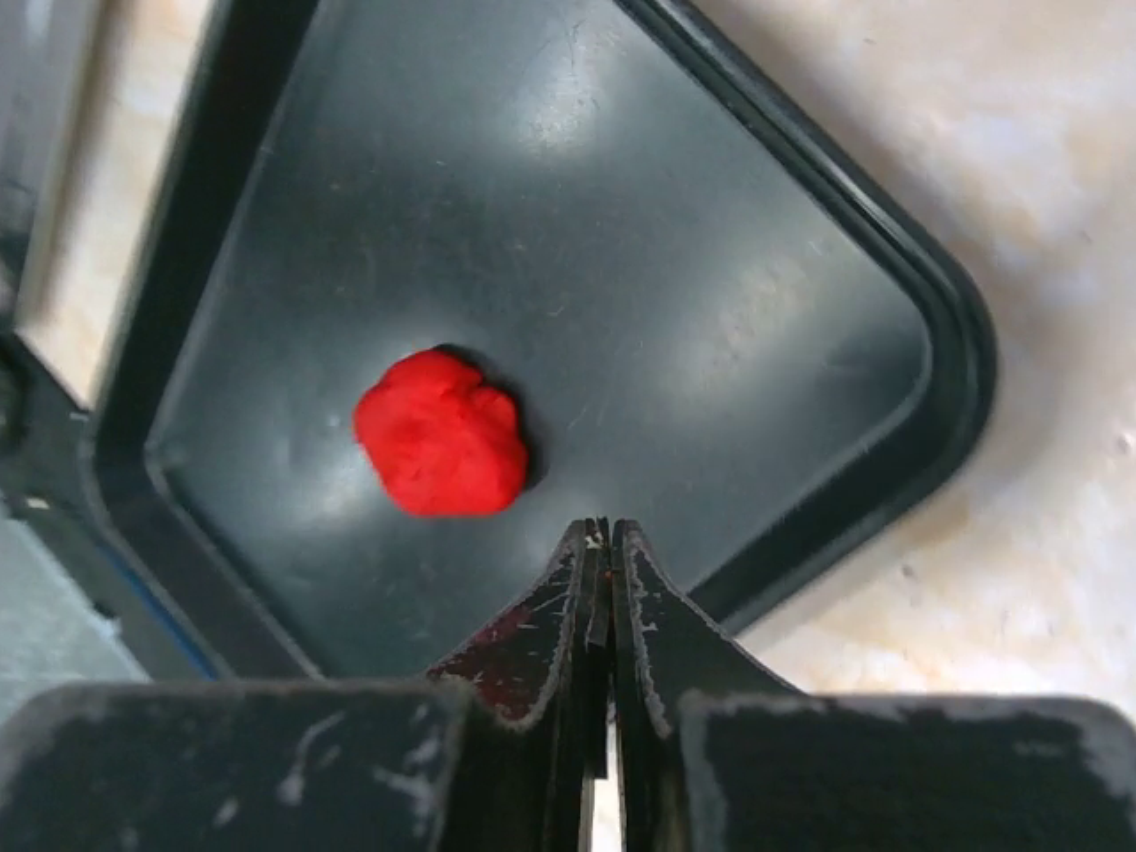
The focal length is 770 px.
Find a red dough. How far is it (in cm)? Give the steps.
Pixel: (437, 421)
Edge pixels: (401, 360), (487, 513)
Apparent size = √((487 − 401)² + (513 − 360)²) = 176 px
True size ≈ 5.9 cm
Depth = focal length × true size / apparent size = 770 × 5.9 / 176 = 25.8 cm
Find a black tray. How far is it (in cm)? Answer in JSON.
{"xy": [520, 181], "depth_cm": 22.6}
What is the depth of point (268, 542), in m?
0.345
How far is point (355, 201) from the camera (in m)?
0.257
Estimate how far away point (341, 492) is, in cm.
30.9
